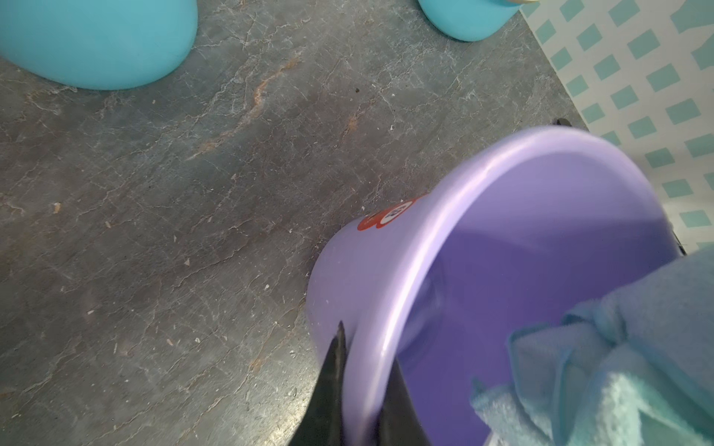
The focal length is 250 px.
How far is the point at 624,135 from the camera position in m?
0.478

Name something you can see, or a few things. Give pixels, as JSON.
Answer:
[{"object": "cloth", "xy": [618, 366]}]

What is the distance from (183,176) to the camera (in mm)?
251

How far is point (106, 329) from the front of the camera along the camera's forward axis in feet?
0.697

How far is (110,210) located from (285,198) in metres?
0.155

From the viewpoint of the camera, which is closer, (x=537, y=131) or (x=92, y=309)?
(x=537, y=131)

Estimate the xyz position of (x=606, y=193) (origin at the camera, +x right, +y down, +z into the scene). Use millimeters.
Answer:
(111, -10, 112)

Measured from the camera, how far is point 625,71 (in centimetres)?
44.2

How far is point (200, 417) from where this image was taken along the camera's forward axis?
22.1 cm

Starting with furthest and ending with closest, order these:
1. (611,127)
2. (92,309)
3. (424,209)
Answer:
1. (611,127)
2. (92,309)
3. (424,209)

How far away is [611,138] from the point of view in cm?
49.5

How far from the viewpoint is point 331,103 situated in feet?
1.037

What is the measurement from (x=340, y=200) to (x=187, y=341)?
198 millimetres

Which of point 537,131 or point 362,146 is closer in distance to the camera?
point 537,131

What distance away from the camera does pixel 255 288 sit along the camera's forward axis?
25.2cm

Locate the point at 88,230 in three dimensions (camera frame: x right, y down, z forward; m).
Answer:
(-0.240, 0.011, 0.221)

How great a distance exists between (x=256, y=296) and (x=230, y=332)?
38 millimetres

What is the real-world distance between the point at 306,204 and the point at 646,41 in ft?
1.989
